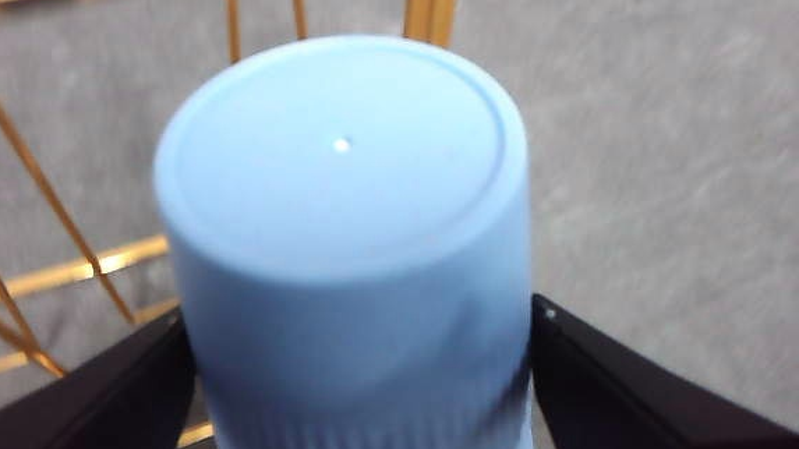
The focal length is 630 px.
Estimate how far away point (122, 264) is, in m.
0.281
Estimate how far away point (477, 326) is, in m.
0.092
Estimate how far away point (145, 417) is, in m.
0.104
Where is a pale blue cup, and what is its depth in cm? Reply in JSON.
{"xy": [342, 181], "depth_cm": 9.0}
